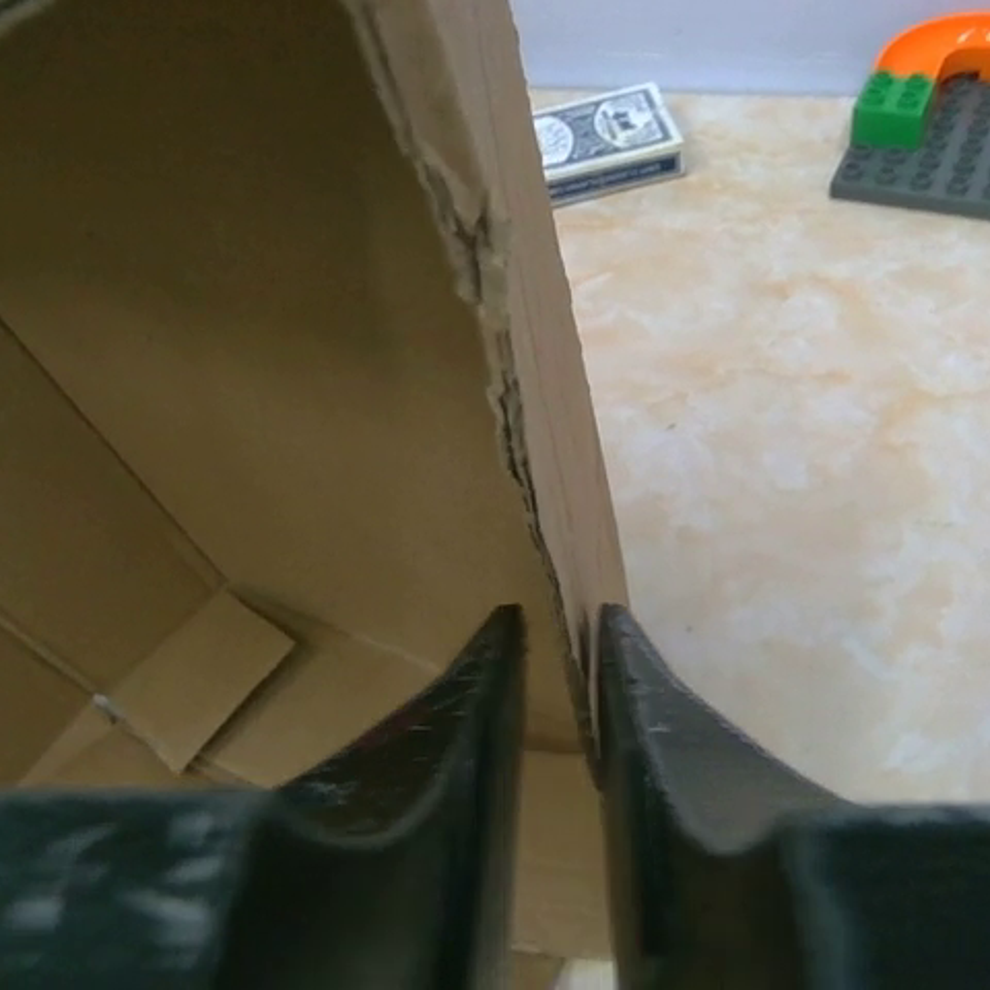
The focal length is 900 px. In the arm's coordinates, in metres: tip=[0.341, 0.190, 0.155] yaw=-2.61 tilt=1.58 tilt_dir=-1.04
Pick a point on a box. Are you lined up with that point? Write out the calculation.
Box: pixel (157, 434)
Where the gripper would land, going straight down: (562, 623)
Error right in the picture ≈ -0.123 m
Error up in the picture ≈ 0.096 m
Picture right, in the arm's axes = (cos(yaw), sin(yaw)) = (cos(-2.61), sin(-2.61)) = (-0.862, -0.507)
Picture up, in the arm's axes = (-sin(yaw), cos(yaw)) = (0.507, -0.862)
Move = error right × picture right + error up × picture up = -0.123 × (-0.862, -0.507) + 0.096 × (0.507, -0.862) = (0.155, -0.020) m
Goal = tip + move = (0.341, 0.190) + (0.155, -0.020) = (0.496, 0.170) m
Distance to move = √(0.155² + (-0.020)²) = 0.156 m
Lined up (within 0.02 m)? 0.156 ≥ 0.02, so no
